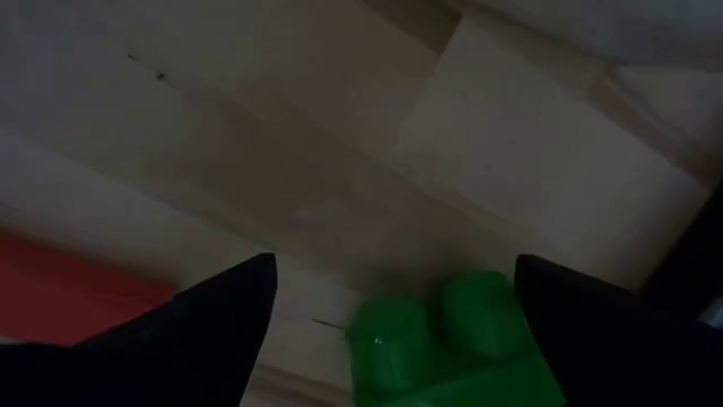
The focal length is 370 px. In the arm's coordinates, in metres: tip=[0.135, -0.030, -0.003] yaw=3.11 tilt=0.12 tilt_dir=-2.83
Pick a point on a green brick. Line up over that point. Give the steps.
Green brick: at (445, 338)
Spot straight below the gripper: (393, 251)
Offset right in the image ≈ 0.013 m
Offset up in the image ≈ -0.021 m
Image right, in the arm's axes = (cos(yaw), sin(yaw)) = (cos(3.11), sin(3.11)) = (-1.000, 0.032)
Image up, in the arm's axes = (-sin(yaw), cos(yaw)) = (-0.032, -1.000)
Move = offset right × image right + offset up × image up = 0.013 × (-1.000, 0.032) + (-0.021) × (-0.032, -1.000) = (-0.012, 0.021) m
Target = tip + move = (0.135, -0.030) + (-0.012, 0.021) = (0.123, -0.009) m
Length of the move = √((-0.012)² + 0.021²) = 0.024 m
Lined up already (within 0.02 m)? 0.024 ≥ 0.02, so no
